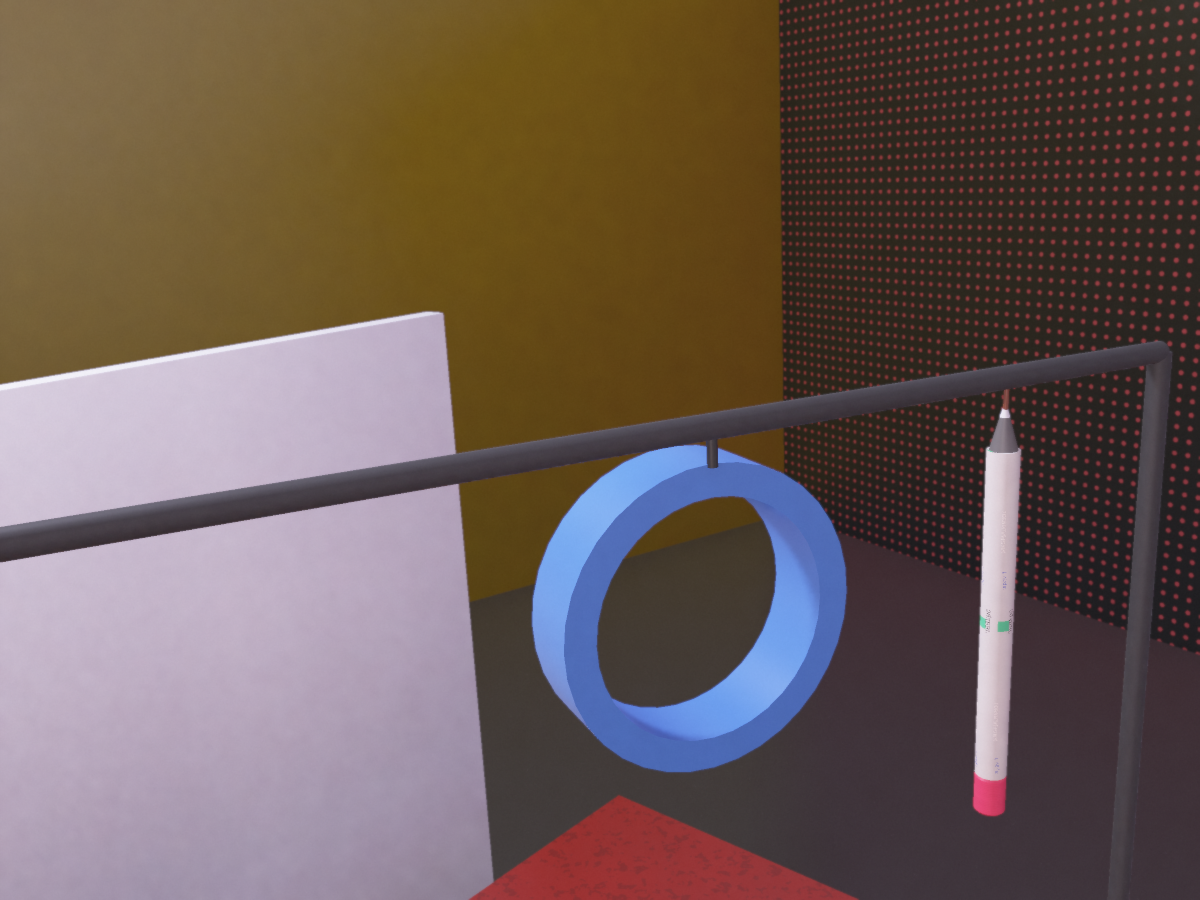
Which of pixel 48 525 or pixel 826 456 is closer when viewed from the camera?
pixel 48 525

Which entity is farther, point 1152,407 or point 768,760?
point 768,760

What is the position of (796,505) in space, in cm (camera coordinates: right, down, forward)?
(5.9, 1.7, 32.9)

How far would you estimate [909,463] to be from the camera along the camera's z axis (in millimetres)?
3787

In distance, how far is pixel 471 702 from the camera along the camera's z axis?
0.99m

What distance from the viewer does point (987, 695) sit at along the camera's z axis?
379 millimetres

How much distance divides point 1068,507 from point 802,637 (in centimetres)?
323.2

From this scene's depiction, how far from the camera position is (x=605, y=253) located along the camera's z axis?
3710 millimetres

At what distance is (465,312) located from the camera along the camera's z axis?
11.377 ft

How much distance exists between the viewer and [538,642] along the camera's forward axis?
0.33 meters

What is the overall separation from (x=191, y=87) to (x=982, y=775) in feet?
9.85

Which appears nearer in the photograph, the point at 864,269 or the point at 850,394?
the point at 850,394

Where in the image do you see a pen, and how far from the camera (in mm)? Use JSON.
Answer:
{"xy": [996, 617], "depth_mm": 370}

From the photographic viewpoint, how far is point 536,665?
317.7cm

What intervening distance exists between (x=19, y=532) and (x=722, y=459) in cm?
18.1

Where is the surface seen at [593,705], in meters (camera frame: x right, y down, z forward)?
(-0.002, 0.073, 0.313)

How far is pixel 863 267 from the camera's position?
3802 millimetres

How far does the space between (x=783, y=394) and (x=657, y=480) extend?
13.213 ft
